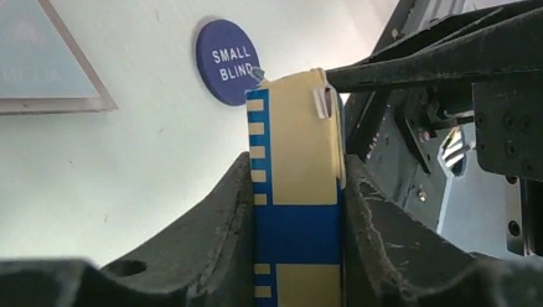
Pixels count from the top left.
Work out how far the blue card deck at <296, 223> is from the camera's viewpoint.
It's roughly 11.7 centimeters from the lens.

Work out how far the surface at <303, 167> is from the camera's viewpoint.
It's roughly 11.8 centimeters from the lens.

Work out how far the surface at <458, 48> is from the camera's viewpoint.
It's roughly 14.5 centimeters from the lens.

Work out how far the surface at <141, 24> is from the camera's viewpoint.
It's roughly 24.6 centimeters from the lens.

